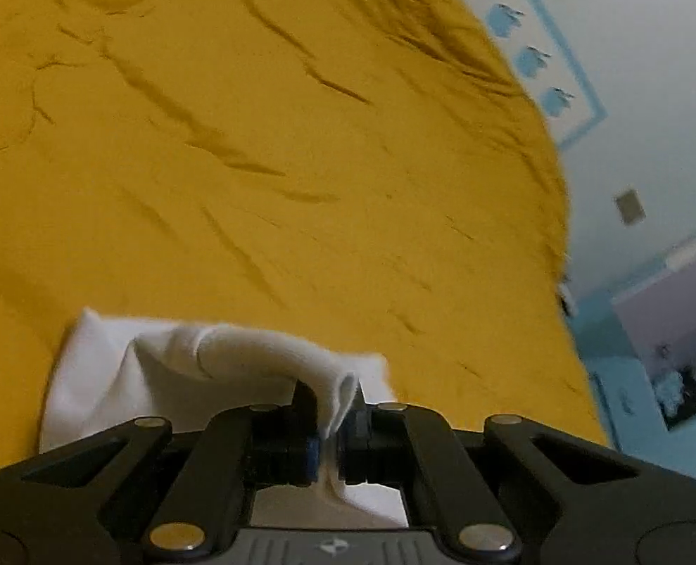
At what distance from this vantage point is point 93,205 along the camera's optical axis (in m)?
0.244

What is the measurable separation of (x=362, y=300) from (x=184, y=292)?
18.9 cm

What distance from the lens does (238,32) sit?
51.0 centimetres

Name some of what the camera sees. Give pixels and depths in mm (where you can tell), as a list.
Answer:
- yellow bedspread (188, 106): 362 mm
- yellow bed (118, 70): 311 mm
- white garment (217, 360)

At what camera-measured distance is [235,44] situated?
48.7 cm

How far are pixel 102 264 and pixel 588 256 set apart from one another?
83.70 inches

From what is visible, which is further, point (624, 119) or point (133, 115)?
point (624, 119)

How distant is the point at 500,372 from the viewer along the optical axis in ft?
2.033

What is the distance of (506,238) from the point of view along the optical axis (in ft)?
3.549

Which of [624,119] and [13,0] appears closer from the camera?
[13,0]

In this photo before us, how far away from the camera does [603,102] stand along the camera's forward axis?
161.5 centimetres

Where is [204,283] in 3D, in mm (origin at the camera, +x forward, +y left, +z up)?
(288, 80, -1)

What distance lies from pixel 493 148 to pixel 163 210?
1.149m

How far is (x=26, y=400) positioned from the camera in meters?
0.170

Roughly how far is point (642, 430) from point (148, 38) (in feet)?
6.221

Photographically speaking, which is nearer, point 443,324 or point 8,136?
point 8,136

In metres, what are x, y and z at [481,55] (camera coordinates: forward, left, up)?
(1.246, -0.349, 0.583)

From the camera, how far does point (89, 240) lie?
0.761ft
